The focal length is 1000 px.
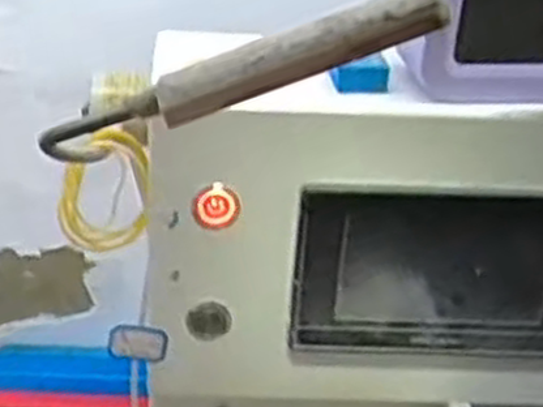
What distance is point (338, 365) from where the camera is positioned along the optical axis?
48.2 centimetres

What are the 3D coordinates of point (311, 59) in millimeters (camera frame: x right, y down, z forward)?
(12, -43, 310)

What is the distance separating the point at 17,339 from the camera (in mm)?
772

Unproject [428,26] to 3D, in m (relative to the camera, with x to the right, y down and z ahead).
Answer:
(0.047, -0.052, 0.309)

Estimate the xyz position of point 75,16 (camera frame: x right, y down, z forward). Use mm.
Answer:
(-130, -123, 665)

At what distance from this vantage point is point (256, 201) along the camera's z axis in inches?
17.73

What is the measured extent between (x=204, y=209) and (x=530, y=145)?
0.14 meters

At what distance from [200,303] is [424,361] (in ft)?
0.37

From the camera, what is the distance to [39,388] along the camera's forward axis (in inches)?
28.26

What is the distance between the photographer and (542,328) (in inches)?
18.66

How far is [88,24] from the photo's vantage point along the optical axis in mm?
665

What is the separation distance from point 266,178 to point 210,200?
2.7 cm

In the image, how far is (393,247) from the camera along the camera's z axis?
17.66 inches

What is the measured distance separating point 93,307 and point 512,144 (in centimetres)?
40.9

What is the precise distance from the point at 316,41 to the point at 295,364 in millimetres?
213

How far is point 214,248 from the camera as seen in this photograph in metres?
0.45

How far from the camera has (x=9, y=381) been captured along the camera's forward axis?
2.363ft
